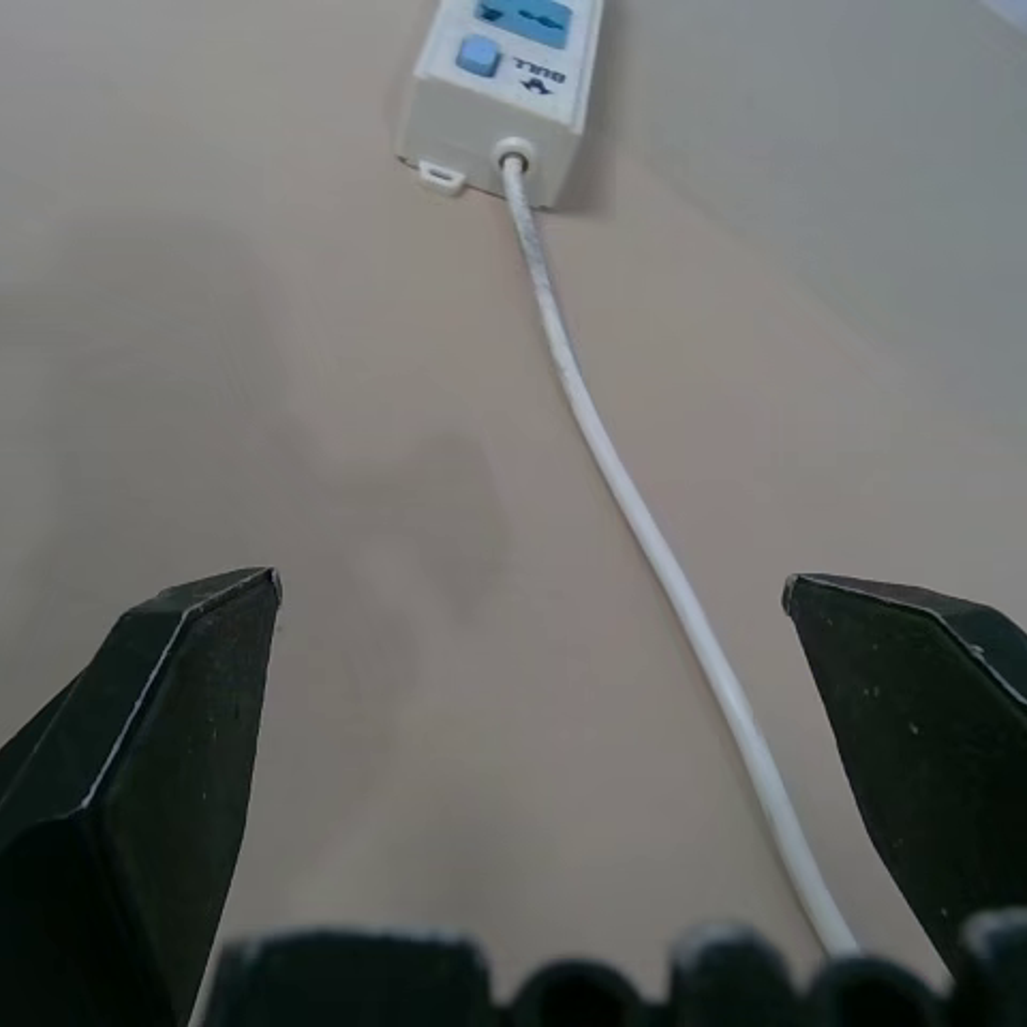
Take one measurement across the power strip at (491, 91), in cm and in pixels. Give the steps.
Physical size ≈ 6.2 cm
Edges: (411, 79), (587, 107)
Size in the image = √((587 - 411)² + (107 - 79)²) = 178 px
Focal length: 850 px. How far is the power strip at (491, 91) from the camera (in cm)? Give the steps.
Depth = focal length · physical size / size in the image = 850 · 6.2 / 178 = 29.6 cm
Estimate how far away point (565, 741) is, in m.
0.21
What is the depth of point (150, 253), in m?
0.25
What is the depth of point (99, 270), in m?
0.24
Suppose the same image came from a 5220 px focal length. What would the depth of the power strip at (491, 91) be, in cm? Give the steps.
Depth = focal length · physical size / size in the image = 5220 · 6.2 / 178 = 181.8 cm
